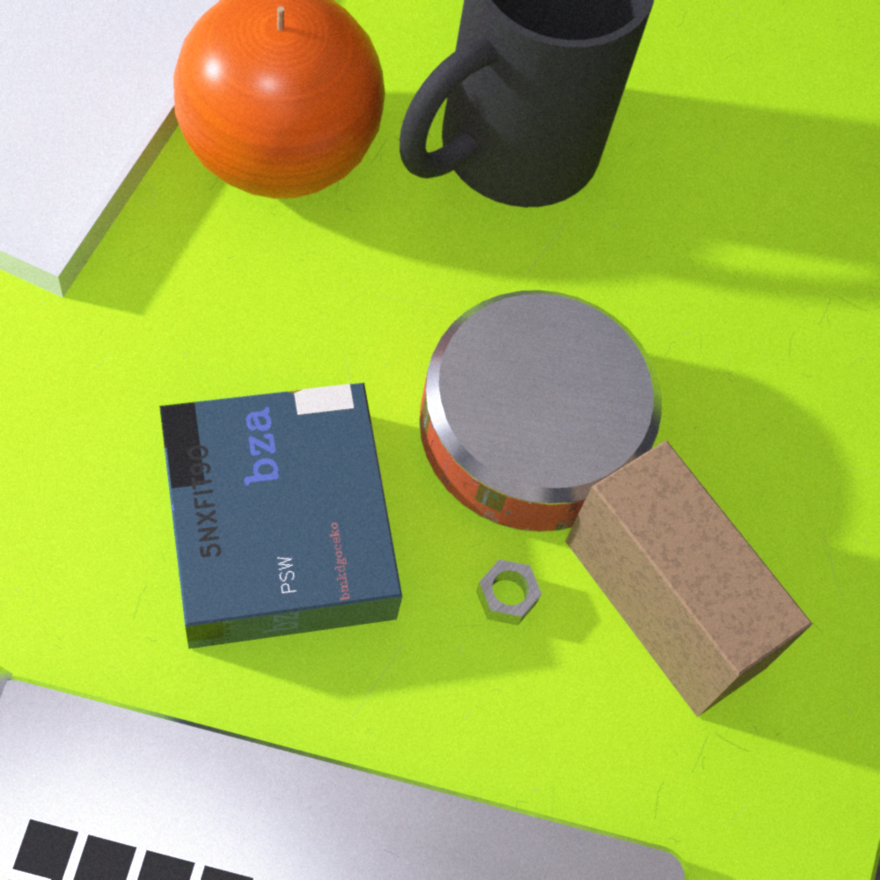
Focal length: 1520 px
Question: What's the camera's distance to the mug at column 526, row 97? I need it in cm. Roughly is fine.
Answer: 55

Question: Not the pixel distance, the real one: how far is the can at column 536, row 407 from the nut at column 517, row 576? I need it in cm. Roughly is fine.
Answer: 6

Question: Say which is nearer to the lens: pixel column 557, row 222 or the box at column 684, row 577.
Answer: box at column 684, row 577

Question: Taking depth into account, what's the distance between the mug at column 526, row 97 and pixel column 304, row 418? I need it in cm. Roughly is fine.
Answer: 14

